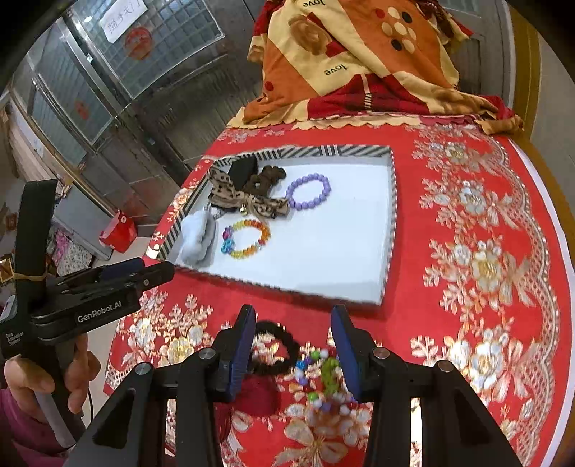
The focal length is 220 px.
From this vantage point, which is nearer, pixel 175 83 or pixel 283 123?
pixel 283 123

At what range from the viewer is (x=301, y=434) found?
0.167 meters

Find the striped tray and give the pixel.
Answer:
(389, 230)

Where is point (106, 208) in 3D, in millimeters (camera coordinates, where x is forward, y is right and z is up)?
(1962, -2215, 565)

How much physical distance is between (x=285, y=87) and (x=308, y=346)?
569mm

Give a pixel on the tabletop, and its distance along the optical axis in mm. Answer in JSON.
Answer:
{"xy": [467, 323], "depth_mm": 165}

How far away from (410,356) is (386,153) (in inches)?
10.41

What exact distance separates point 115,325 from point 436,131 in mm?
2409

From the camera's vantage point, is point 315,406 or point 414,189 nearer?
point 315,406

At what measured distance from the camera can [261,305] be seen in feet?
0.830

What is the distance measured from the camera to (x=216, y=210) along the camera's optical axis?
36.6 centimetres

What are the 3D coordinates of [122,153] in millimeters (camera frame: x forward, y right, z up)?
(1034, -1104, 672)

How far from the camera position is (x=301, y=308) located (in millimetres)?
236

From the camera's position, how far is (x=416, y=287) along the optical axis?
0.205 m

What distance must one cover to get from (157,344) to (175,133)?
107.1cm

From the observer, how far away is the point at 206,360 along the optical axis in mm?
73

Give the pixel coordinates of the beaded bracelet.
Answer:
(319,374)

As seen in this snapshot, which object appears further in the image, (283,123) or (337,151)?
(283,123)

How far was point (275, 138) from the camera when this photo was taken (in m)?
0.438

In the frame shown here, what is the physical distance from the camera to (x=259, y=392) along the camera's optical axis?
18.6 centimetres
